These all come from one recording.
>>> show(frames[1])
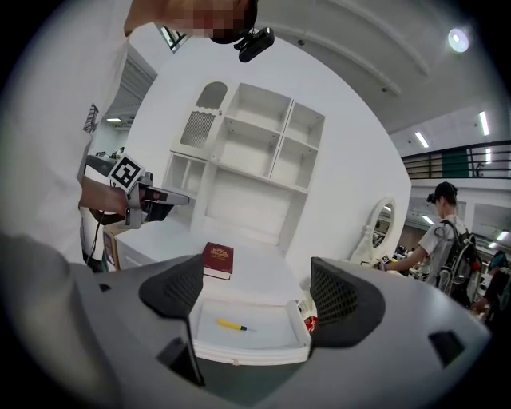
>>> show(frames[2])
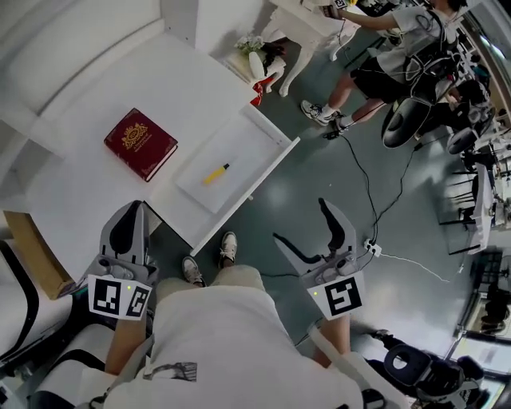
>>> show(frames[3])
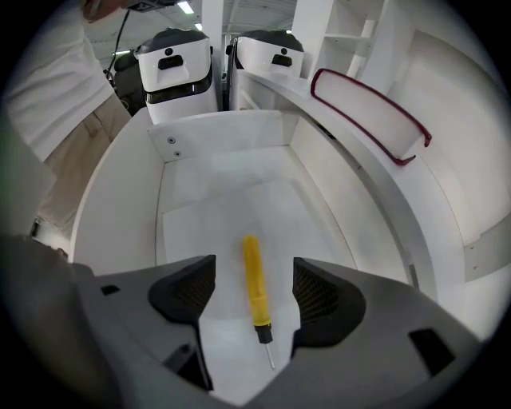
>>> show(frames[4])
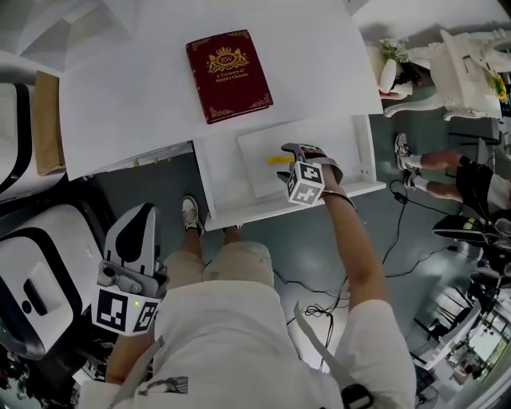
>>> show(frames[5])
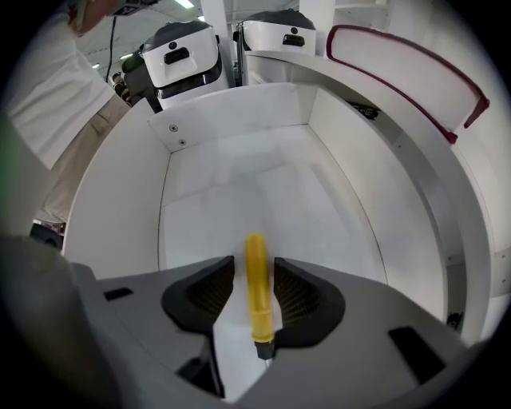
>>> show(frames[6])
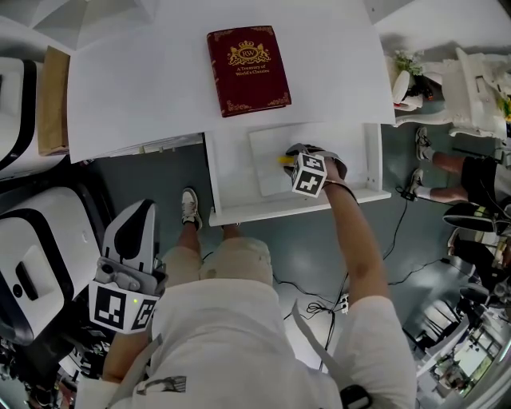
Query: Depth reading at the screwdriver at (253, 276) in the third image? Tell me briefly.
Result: Around 0.115 m.
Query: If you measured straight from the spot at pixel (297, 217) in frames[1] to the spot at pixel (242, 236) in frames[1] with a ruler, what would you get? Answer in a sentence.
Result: It's about 0.487 m.
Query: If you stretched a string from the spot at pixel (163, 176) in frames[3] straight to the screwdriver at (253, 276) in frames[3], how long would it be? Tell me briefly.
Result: 0.235 m
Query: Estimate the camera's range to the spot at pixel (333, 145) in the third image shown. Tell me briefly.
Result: Roughly 0.172 m.
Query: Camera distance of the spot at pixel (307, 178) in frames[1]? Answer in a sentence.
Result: It's 0.824 m away.
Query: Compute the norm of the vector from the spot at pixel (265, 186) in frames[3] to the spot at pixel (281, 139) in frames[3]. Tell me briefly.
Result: About 0.147 m apart.
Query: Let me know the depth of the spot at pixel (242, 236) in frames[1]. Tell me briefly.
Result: About 1.008 m.
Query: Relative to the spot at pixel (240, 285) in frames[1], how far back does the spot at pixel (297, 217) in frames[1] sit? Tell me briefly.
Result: Roughly 0.367 m farther from the camera.
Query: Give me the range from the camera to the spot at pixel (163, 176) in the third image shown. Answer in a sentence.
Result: It's roughly 0.200 m from the lens.
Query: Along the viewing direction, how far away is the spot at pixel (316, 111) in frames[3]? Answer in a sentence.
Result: It's 0.124 m away.
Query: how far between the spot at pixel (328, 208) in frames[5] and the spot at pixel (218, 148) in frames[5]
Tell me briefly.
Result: About 0.199 m apart.
